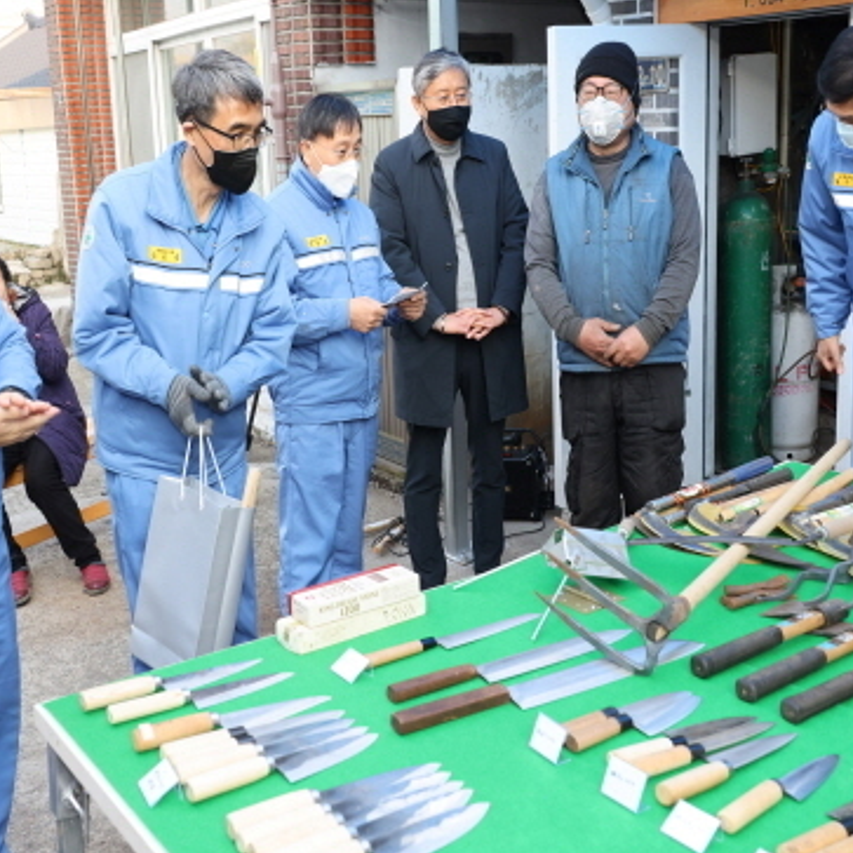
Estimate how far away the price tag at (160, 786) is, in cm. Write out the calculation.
Edges: (142, 796), (174, 769)
Real span ~ 6.8 cm
Span in pixels = sqrt((174 - 142)**2 + (796 - 769)**2) = 42 px
Focal length ~ 1170 px
Depth = focal length * real span / span in pixels = 1170 * 6.8 / 42 = 189.4 cm
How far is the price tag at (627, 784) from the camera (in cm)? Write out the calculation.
Edges: (602, 776), (644, 792)
Real span ~ 6.9 cm
Span in pixels = sqrt((644 - 602)**2 + (792 - 776)**2) = 45 px
Depth = focal length * real span / span in pixels = 1170 * 6.9 / 45 = 179.4 cm
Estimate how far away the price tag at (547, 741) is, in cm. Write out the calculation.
Edges: (554, 720), (542, 757)
Real span ~ 6.6 cm
Span in pixels = sqrt((554 - 542)**2 + (757 - 720)**2) = 39 px
Depth = focal length * real span / span in pixels = 1170 * 6.6 / 39 = 198.0 cm
